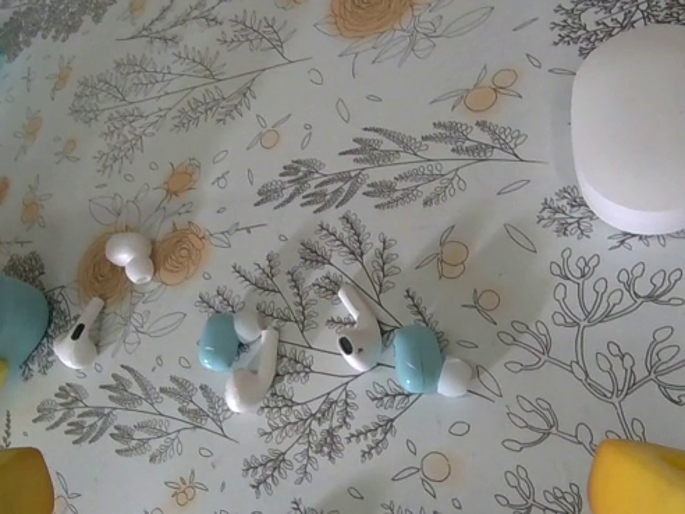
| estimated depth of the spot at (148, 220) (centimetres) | 25.2 |
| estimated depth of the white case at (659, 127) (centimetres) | 15.0 |
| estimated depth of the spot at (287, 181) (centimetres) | 22.7 |
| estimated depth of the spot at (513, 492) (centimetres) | 15.8 |
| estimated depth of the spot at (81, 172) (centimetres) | 28.4 |
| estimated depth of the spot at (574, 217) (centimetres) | 17.7 |
